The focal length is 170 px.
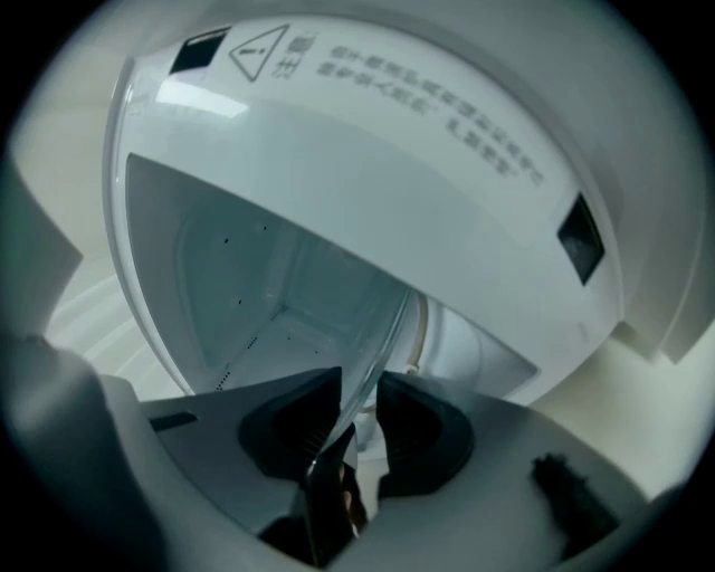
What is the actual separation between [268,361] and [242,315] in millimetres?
97

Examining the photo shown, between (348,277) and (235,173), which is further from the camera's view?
(348,277)

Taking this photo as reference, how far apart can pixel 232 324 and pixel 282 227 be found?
0.159 metres

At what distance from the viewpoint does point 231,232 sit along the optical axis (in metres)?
0.142

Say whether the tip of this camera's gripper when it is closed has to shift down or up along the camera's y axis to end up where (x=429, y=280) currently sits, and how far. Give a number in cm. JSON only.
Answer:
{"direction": "up", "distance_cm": 5.4}

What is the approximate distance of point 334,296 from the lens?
358mm

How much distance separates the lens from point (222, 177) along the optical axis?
27 mm

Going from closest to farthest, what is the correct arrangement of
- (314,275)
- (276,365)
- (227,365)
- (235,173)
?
(235,173) → (227,365) → (276,365) → (314,275)

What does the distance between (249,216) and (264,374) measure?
0.243 meters

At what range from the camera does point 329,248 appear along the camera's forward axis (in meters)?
0.309

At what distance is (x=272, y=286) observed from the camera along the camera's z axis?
29.1cm

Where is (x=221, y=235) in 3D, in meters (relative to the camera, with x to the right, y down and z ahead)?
(-0.129, -0.048, 0.131)

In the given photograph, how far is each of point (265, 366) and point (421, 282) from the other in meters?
0.312

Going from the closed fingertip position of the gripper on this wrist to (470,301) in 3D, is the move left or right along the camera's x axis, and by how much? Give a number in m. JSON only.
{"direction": "right", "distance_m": 0.032}

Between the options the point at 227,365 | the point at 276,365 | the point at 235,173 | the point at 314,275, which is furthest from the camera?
the point at 314,275

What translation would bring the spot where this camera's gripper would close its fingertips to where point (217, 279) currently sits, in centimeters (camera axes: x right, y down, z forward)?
(-14.7, -5.9, 4.6)

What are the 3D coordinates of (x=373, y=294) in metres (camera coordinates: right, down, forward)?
(0.030, 0.018, 0.337)

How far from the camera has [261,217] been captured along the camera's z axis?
0.176 metres

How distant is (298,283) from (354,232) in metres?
0.340

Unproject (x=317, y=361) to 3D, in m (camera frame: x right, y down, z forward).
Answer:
(-0.084, 0.156, 0.325)

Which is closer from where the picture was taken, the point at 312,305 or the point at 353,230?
the point at 353,230

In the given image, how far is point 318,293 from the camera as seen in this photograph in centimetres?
35.6

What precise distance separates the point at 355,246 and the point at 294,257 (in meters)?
0.297

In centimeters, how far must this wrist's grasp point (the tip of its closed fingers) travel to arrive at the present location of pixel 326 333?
28.3

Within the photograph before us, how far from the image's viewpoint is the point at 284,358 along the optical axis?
292 mm

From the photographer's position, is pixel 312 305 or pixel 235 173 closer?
pixel 235 173

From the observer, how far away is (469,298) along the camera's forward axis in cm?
3.3
